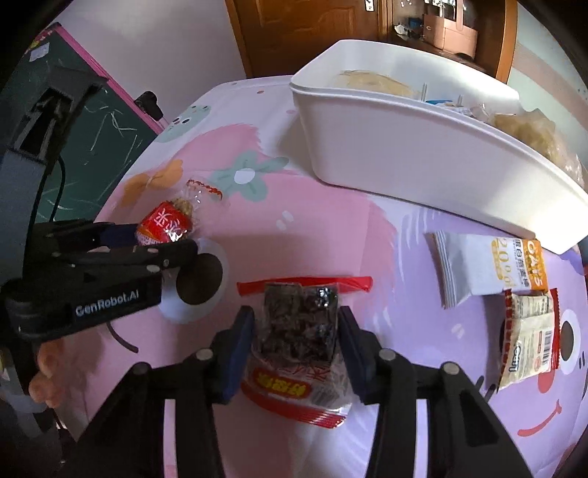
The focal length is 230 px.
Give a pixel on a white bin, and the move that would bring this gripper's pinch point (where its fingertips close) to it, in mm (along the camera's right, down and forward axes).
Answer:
(404, 154), offset (69, -99, -8)

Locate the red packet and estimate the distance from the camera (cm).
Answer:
(165, 226), 14.8 cm

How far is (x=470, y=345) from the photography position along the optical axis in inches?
4.11

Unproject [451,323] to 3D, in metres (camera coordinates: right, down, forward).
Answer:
(0.102, 0.045, 0.115)

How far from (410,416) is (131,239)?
20.8 cm

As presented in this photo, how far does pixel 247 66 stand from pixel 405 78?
1392 millimetres

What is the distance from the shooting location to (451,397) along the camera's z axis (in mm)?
46

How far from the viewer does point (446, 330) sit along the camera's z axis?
0.372 ft

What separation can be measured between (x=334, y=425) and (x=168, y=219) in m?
0.173

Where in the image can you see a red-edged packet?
(525, 338)

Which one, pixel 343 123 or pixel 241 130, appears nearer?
pixel 343 123

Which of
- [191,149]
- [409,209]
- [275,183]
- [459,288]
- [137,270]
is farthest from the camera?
[191,149]

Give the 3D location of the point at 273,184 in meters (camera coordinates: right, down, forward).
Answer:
(-0.018, -0.060, 0.189)

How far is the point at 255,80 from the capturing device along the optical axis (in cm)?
34.9

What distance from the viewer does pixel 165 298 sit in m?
0.152

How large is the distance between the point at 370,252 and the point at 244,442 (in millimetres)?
150

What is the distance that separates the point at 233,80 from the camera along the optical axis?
3.504ft

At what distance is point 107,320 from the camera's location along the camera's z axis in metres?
0.069

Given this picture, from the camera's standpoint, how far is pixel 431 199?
0.147 m

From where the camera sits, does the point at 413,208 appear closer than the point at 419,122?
No
